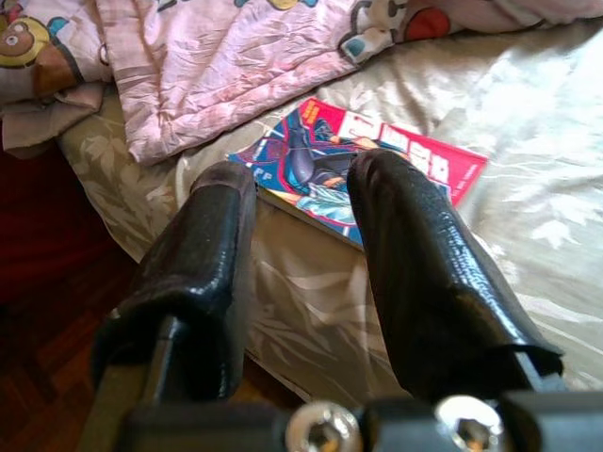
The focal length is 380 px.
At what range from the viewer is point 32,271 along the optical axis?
81.3cm

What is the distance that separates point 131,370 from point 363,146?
0.35 metres

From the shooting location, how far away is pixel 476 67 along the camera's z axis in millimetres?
479

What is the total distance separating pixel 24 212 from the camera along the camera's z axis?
0.76 metres

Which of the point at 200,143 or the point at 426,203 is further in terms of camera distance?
the point at 200,143

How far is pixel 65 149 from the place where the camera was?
548 millimetres

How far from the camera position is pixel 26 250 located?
0.79 m

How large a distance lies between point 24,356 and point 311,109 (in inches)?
30.83

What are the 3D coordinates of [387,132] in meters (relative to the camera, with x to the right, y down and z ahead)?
(0.090, -0.097, 0.396)

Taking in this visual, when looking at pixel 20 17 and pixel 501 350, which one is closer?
pixel 501 350

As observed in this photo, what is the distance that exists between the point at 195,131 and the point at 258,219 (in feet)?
0.48

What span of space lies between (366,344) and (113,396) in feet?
0.85

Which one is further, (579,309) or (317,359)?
(317,359)

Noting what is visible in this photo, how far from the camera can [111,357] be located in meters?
0.07

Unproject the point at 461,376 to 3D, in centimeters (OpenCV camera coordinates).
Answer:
(3.1, 3.0, 7.4)

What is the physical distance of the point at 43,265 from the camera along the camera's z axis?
2.689 feet

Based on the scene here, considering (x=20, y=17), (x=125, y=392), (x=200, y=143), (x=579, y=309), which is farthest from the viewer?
(x=20, y=17)

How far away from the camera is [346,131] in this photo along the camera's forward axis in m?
0.41

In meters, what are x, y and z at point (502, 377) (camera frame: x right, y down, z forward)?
(0.036, 0.027, 0.067)

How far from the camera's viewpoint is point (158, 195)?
0.43m

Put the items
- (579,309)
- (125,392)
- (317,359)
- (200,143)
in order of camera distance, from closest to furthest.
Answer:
(125,392), (579,309), (317,359), (200,143)

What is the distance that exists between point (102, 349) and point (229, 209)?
3.4 centimetres

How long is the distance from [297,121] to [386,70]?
16.0cm
